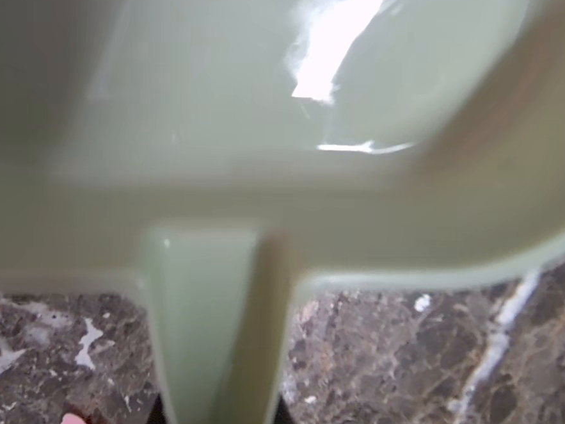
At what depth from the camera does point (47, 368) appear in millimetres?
147

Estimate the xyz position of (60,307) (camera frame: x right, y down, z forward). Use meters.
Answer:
(-0.074, 0.029, 0.137)

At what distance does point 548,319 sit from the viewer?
0.144 meters

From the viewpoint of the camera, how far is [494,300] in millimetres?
141

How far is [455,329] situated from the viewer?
0.475 ft

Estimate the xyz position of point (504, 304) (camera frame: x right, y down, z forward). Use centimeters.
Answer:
(6.4, 2.4, 14.1)

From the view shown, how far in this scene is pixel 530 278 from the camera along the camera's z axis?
138 mm

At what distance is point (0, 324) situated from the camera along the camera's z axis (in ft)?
0.458

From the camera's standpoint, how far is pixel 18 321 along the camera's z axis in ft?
0.457

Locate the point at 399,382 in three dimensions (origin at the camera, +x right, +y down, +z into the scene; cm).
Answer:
(3.6, 5.0, 15.2)

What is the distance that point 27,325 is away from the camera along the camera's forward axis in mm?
140

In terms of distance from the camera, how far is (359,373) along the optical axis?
151 mm
